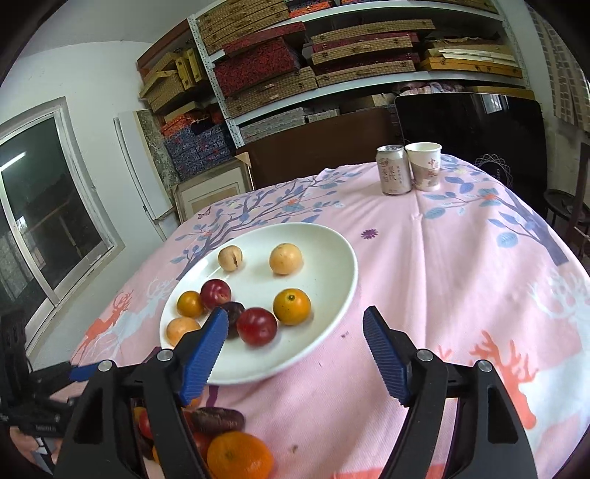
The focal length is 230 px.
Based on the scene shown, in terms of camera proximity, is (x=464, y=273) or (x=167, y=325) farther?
(x=167, y=325)

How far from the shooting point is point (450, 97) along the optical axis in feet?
2.316

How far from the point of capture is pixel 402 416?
112mm

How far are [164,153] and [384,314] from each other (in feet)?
5.888

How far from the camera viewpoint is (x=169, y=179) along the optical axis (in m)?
1.451

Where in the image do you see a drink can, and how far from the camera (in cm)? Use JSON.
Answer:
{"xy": [393, 170], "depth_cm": 37.3}

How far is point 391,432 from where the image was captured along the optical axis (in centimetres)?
10.5

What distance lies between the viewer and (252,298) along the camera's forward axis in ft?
0.918

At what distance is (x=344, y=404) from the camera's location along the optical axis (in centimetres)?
14.3

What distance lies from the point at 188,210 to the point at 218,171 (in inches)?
14.40

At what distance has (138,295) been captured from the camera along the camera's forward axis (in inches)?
15.28

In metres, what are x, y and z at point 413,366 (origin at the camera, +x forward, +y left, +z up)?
(0.068, -0.043, -0.043)

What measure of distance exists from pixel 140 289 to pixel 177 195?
1236mm

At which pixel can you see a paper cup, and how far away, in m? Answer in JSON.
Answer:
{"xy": [424, 166], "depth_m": 0.345}

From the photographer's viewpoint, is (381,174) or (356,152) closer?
(381,174)

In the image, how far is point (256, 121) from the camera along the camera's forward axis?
3.918 feet

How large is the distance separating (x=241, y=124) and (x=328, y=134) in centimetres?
54.0

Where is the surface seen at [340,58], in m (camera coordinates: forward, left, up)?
(0.819, -0.223, 0.970)

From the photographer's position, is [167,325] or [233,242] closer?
[167,325]
